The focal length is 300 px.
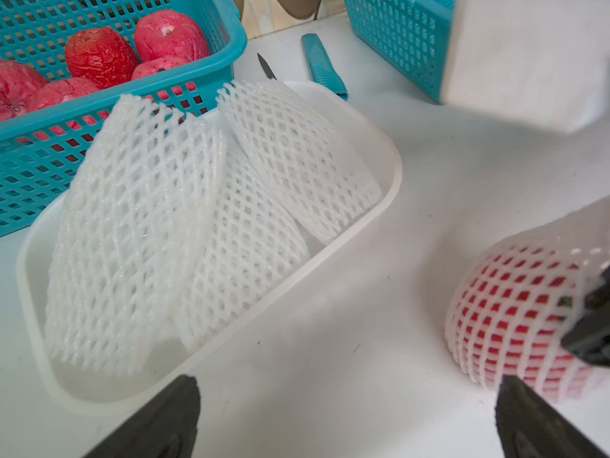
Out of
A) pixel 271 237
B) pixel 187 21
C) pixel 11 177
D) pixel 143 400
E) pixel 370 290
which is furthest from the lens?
pixel 187 21

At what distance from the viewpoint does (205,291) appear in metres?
0.195

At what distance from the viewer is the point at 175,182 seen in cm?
18.8

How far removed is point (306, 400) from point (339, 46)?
38.4 cm

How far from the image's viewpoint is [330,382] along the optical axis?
8.11 inches

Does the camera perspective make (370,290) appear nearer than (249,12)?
Yes

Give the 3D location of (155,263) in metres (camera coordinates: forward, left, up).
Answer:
(0.184, 0.081, -0.017)

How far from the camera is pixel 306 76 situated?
0.371 metres

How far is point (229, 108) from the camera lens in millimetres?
230

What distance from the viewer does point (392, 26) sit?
0.311 metres

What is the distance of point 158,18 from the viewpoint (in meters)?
0.335

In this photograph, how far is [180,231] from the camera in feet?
0.609

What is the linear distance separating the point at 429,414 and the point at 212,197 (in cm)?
18.6

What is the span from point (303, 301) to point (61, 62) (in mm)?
408

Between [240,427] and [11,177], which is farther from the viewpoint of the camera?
[11,177]

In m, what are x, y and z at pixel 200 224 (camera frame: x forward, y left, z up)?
(0.186, 0.059, 0.003)

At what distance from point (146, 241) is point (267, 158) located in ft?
0.285

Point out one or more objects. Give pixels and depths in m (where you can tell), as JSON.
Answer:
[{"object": "netted apple", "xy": [522, 314], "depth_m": 0.131}, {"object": "white tub", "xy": [102, 395]}]
